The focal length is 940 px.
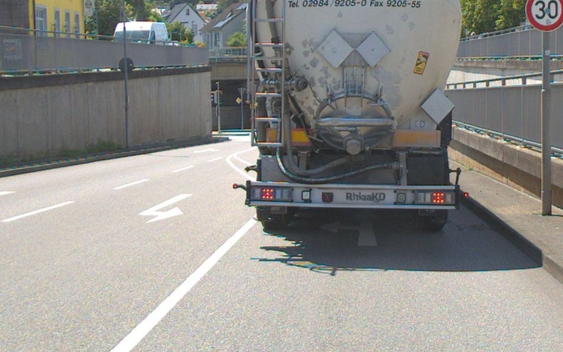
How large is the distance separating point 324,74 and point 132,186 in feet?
37.3

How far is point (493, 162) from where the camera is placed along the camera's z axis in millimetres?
20637

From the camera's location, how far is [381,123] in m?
9.72

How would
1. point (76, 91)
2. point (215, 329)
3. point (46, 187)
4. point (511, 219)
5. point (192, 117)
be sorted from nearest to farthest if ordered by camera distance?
point (215, 329) → point (511, 219) → point (46, 187) → point (76, 91) → point (192, 117)

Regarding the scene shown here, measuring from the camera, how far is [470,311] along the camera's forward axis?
741cm

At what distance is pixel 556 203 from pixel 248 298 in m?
7.69

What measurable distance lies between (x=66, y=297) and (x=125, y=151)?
28804mm

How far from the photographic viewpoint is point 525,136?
56.0ft

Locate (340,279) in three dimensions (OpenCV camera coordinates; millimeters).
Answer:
(572, 945, 9058)

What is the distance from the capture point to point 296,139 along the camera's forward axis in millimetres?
10732

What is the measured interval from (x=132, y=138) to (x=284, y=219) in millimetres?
28976

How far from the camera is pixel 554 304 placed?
24.7 feet

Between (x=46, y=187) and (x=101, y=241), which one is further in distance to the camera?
(x=46, y=187)

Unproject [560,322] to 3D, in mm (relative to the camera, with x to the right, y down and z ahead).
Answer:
(2106, 1064, 6944)

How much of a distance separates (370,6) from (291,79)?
3.79 ft

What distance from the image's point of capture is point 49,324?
23.4ft

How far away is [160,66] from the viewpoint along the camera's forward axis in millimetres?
46632

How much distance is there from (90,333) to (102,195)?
1179 cm

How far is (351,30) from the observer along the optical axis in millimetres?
9995

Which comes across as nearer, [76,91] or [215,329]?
[215,329]

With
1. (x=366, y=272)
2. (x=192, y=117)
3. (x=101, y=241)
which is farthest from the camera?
(x=192, y=117)

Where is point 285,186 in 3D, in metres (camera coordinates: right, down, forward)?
(0.05, 0.11, 10.08)
